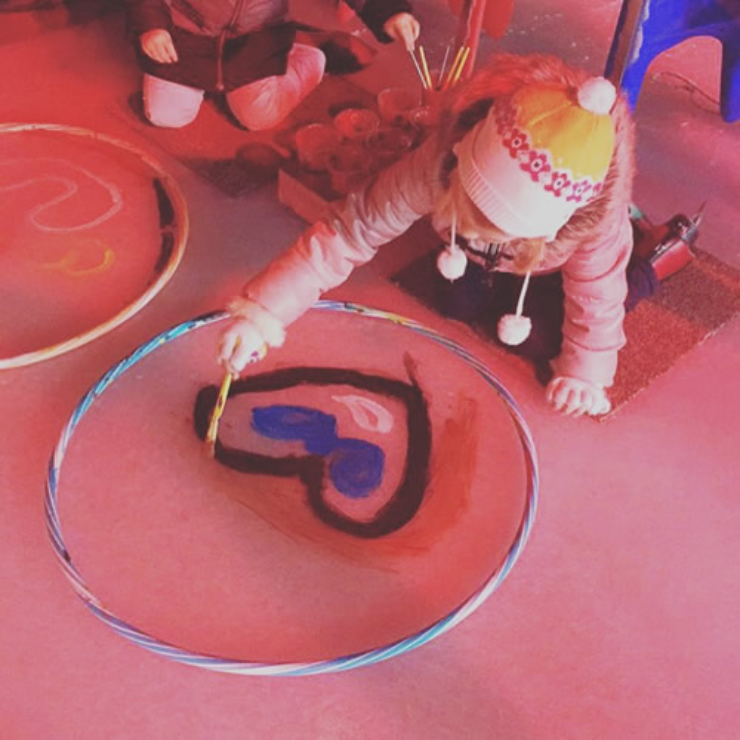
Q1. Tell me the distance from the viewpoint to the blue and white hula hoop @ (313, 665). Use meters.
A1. 1.89 meters

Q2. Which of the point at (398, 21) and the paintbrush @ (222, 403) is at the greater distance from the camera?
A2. the point at (398, 21)

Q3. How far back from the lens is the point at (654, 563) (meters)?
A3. 2.12 meters

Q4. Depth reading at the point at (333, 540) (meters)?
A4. 2.09 meters

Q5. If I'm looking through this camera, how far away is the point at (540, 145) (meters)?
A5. 1.84 meters

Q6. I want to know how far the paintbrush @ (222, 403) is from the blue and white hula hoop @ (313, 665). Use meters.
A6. 0.49 meters

